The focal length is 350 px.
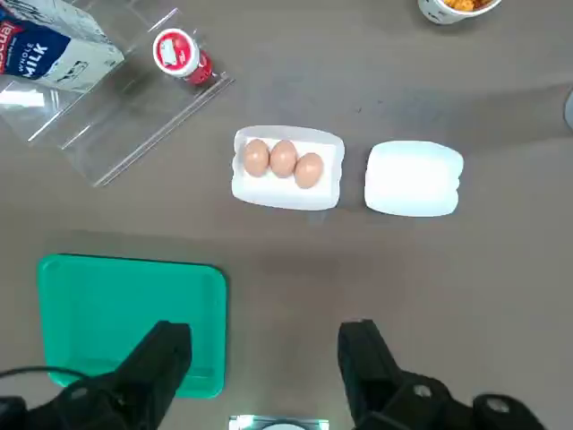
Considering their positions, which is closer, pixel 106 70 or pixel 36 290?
pixel 106 70

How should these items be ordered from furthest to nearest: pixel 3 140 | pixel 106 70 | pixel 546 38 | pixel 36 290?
1. pixel 36 290
2. pixel 3 140
3. pixel 546 38
4. pixel 106 70

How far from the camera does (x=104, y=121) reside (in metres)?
0.565

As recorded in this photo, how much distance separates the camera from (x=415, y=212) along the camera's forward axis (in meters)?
0.544

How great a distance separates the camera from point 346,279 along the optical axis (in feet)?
2.004

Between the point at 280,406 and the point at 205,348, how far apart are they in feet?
0.623

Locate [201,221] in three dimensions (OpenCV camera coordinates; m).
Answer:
(-0.150, 0.005, 0.597)

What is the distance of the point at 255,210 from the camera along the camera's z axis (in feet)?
1.934

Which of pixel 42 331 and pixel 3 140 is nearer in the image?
pixel 3 140

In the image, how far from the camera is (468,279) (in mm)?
604

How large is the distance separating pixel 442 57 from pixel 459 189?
0.209 meters

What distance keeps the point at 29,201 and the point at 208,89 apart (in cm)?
37.2

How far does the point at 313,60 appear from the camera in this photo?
53.5 cm

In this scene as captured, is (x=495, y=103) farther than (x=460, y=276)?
No

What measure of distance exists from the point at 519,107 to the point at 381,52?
9.25 inches

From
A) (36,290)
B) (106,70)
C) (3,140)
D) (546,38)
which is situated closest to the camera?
(106,70)

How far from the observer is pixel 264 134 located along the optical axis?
549mm

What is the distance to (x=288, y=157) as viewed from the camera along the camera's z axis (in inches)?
21.01

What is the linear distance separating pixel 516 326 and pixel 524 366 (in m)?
0.087

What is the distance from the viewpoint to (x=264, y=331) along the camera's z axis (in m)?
0.638

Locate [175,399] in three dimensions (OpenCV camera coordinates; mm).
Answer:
(-224, 357, 680)

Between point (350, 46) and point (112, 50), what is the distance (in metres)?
0.335

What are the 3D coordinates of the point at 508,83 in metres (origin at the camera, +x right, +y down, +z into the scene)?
(0.341, -0.210, 0.533)
